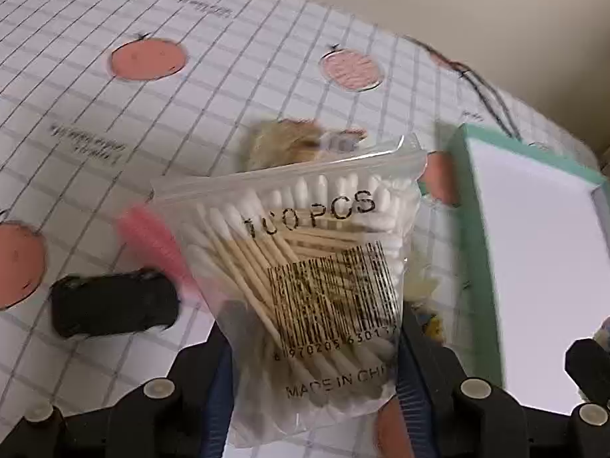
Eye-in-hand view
check: width of the barcode < 1 cm? Answer yes or no.

no

Which is closer to where the photo was taken from, the shallow mint-edged box or the barcode?

The barcode.

